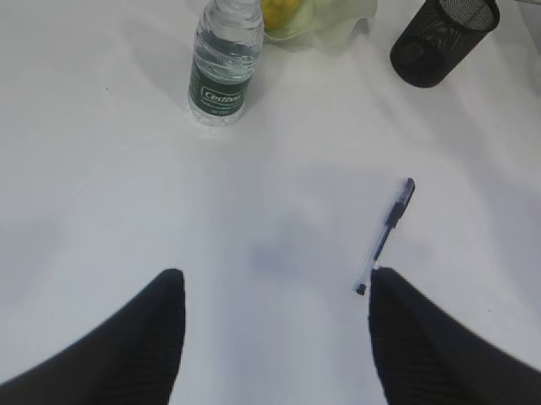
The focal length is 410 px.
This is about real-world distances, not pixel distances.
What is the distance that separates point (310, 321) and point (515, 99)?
0.426 metres

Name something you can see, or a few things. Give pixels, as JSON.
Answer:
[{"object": "upright clear water bottle", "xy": [223, 67]}]

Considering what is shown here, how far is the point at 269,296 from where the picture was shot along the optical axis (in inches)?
15.33

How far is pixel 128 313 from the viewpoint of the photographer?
0.302 ft

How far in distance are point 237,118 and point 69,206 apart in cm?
18.7

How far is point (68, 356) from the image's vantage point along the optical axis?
76 millimetres

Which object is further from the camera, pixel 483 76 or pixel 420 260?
pixel 483 76

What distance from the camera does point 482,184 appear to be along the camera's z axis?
1.648 ft

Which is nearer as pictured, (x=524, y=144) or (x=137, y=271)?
(x=137, y=271)

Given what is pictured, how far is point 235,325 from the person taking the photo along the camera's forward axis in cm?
37.3

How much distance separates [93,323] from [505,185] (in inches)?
18.79

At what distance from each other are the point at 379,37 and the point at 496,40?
19.5cm

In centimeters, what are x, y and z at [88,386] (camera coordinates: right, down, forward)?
(-2.9, 3.1, 6.6)

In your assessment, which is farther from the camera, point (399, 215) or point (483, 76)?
point (483, 76)

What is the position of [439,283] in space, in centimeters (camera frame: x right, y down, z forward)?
(17.7, 9.9, 43.9)

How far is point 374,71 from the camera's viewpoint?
0.528 meters

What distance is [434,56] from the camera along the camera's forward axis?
492 millimetres

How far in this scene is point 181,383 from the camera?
34.5cm
